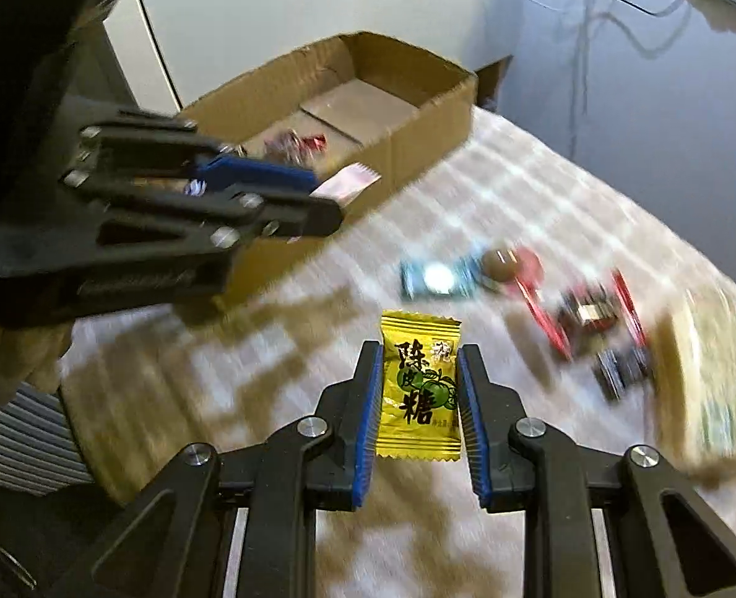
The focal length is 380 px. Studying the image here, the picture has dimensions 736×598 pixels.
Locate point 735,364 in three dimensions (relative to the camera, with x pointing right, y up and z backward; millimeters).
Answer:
(214, -48, -146)

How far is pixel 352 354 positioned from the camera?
0.222 metres

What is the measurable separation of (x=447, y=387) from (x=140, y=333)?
227mm

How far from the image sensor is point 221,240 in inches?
3.99

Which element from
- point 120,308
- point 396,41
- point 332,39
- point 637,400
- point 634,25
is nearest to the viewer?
point 120,308

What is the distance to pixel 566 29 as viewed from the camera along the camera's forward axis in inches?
19.18

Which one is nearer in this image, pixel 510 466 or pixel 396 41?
pixel 510 466

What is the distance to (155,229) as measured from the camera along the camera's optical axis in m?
0.091

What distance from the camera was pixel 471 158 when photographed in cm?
29.1

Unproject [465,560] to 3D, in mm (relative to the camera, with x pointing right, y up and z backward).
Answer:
(44, -136, -157)

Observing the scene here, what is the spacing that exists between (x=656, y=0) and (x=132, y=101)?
718mm

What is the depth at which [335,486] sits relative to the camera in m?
0.067

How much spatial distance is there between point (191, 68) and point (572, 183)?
14.89 inches

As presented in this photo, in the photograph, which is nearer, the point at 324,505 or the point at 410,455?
the point at 324,505

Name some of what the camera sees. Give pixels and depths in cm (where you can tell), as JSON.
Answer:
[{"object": "box", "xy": [413, 114]}, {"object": "yellow candy packet", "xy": [420, 394], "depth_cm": 11.6}, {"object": "blue mint packet", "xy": [437, 277], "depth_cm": 23.5}]

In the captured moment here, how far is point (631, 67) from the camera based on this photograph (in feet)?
1.434

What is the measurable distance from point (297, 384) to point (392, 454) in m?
0.112

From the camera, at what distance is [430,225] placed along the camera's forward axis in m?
0.262
